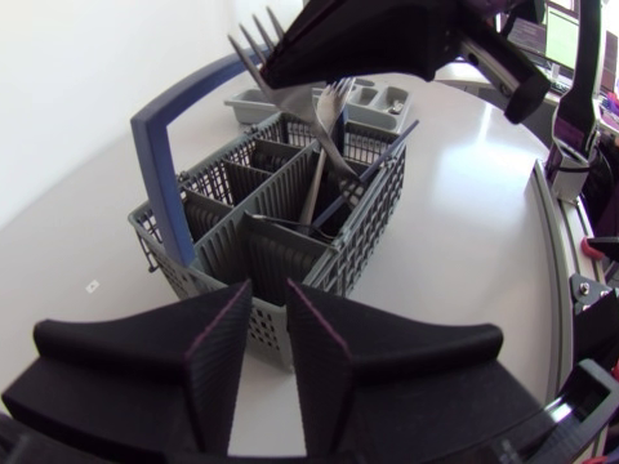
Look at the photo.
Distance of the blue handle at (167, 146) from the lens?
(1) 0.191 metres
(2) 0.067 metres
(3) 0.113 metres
(3)
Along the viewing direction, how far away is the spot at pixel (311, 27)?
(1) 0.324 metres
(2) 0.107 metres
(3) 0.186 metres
(2)
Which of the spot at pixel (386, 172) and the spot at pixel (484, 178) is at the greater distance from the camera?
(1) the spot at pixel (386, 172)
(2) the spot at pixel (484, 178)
(2)
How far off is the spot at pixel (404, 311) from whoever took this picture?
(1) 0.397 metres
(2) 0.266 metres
(2)
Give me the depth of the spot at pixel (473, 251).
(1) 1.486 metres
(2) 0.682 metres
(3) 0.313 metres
(3)
